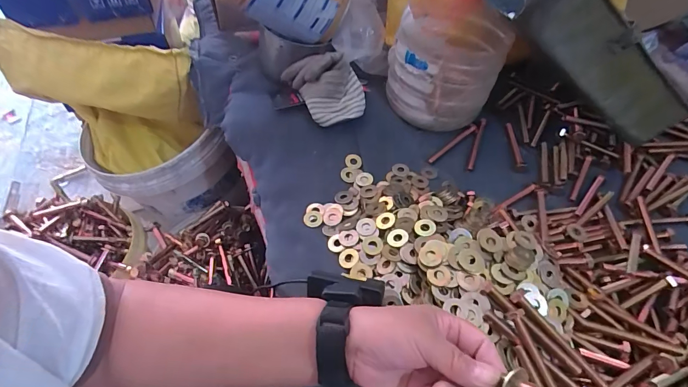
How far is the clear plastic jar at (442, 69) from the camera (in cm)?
58.0
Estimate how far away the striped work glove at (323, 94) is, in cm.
55.5
